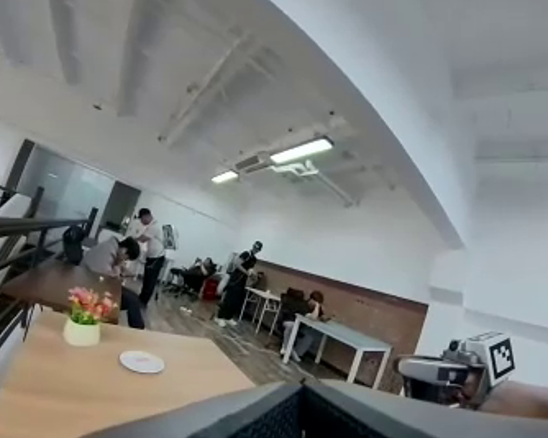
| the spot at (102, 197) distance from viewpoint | 255 in |
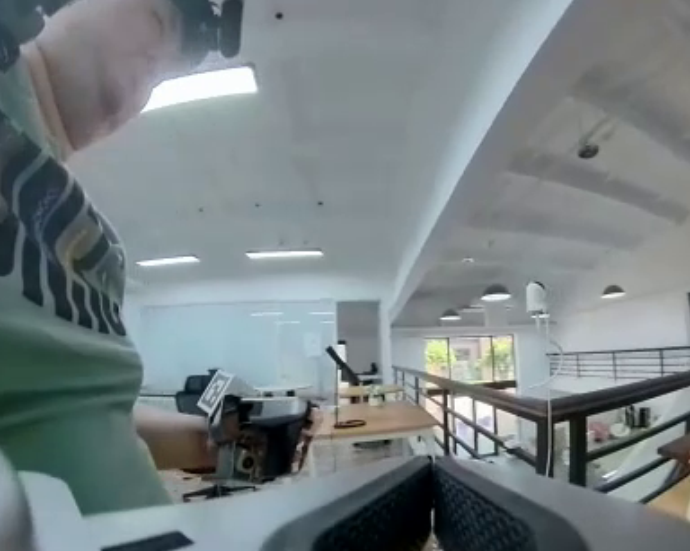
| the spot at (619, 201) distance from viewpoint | 124 in |
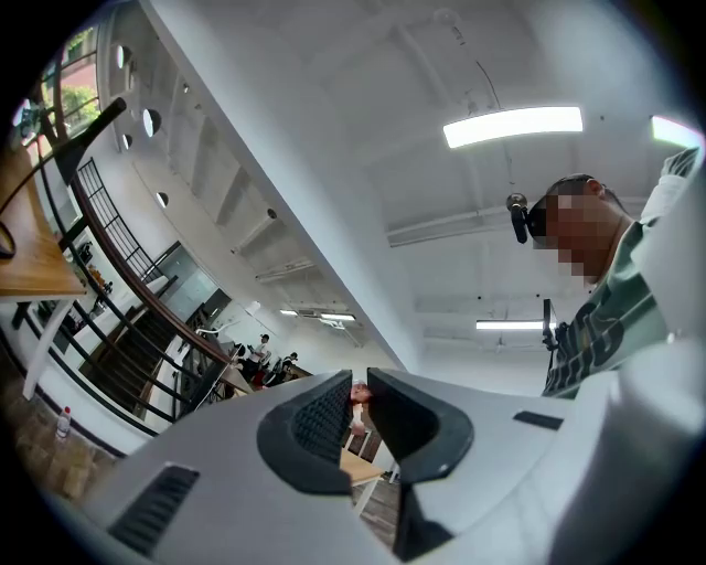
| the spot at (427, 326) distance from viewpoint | 145 in |
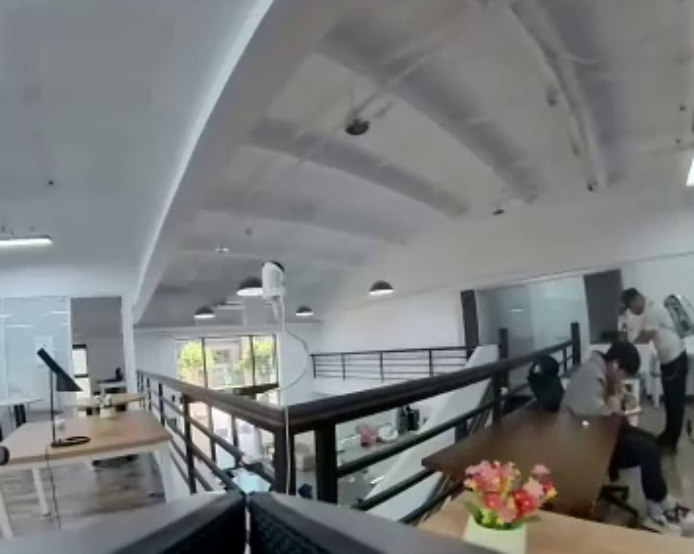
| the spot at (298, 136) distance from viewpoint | 143 in |
